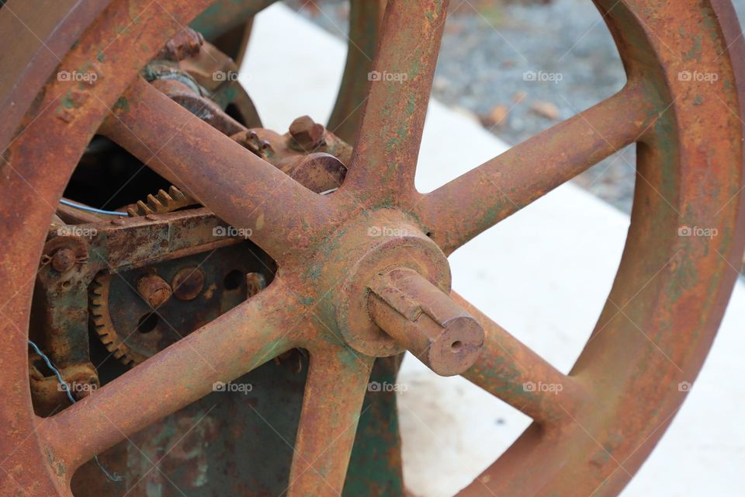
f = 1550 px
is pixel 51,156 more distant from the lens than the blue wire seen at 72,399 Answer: no
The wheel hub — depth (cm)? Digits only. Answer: 118.9
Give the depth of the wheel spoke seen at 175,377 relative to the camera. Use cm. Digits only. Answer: 119.3
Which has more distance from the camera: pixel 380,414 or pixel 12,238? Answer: pixel 380,414
